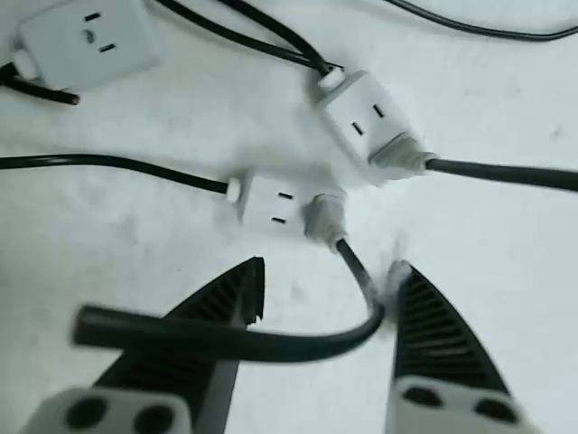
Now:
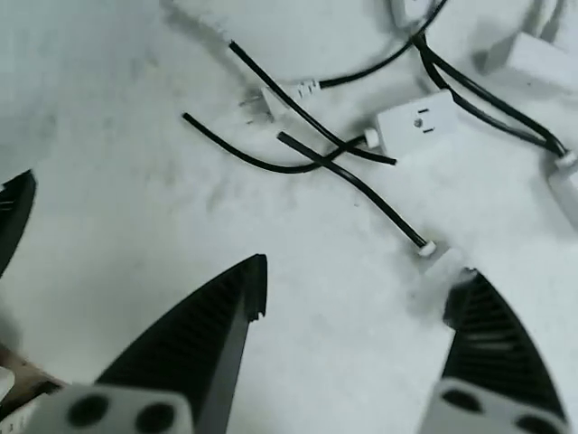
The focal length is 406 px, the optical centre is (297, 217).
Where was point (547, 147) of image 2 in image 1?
[309, 64]
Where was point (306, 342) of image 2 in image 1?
[32, 343]
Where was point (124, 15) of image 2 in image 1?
out of view
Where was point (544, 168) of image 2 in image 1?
[310, 94]
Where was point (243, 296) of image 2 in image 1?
on the gripper
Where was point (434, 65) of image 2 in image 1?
out of view
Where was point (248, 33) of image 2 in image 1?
out of view
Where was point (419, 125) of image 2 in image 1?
[91, 40]
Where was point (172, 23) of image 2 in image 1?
out of view
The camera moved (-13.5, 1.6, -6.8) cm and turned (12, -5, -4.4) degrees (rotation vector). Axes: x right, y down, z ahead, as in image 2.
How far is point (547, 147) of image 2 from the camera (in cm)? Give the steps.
Match in image 1: (309, 64)
Lens distortion: small
Without the rotation = (309, 64) rotated by (-12, 5, 4.4) degrees = (351, 157)
Shift in x = 351 − 547 = -196 px
Pixels from centre = 351 − 297 = 54 px
Depth = (focal length × move right − pixels from centre × move ahead) ÷ shift = (406 × (-13.5) − 54 × (-6.8)) ÷ (-196) = (-5481 − (-367.2)) ÷ (-196) = -5113.8 ÷ (-196) = 26.1 cm
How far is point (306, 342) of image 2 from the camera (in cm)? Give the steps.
Match in image 1: (32, 343)
Lens distortion: small
Without the rotation = (32, 343) rotated by (-12, 5, 4.4) degrees = (48, 413)
Shift in x = 48 − 306 = -258 px
Pixels from centre = 48 − 297 = -249 px
Depth = (focal length × move right − pixels from centre × move ahead) ÷ shift = (406 × (-13.5) − (-249) × (-6.8)) ÷ (-258) = (-5481 − 1693.2) ÷ (-258) = -7174.2 ÷ (-258) = 27.8 cm
